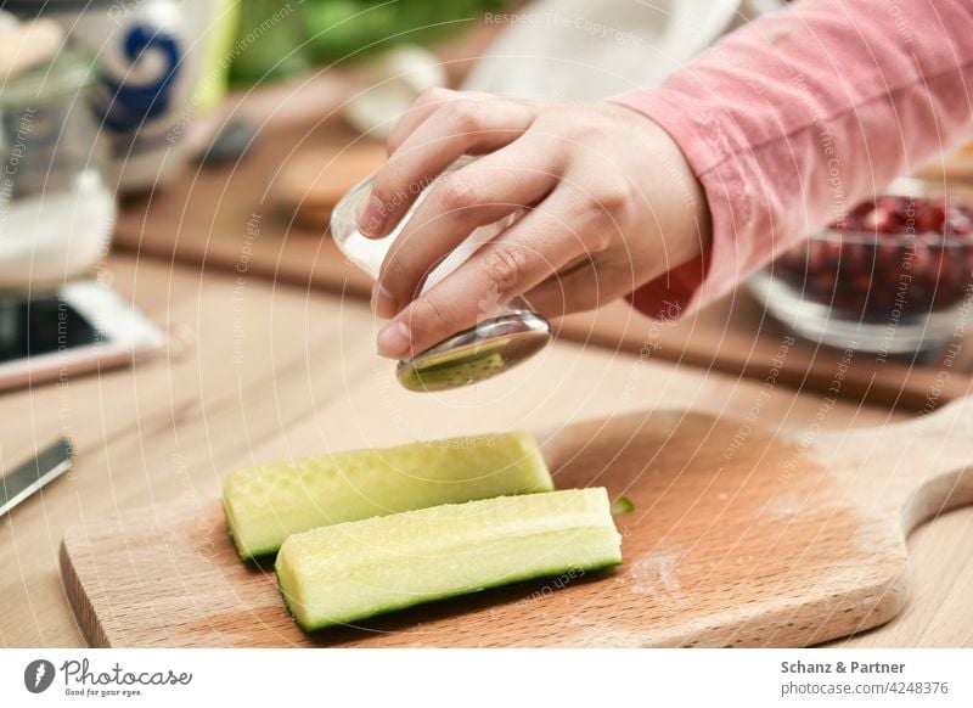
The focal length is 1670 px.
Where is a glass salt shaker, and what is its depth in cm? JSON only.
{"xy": [460, 347], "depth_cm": 50.3}
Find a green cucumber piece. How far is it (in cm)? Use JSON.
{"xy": [442, 554], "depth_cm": 47.5}
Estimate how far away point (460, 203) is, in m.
0.49
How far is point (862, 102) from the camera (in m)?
0.56
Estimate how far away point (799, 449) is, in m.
0.56
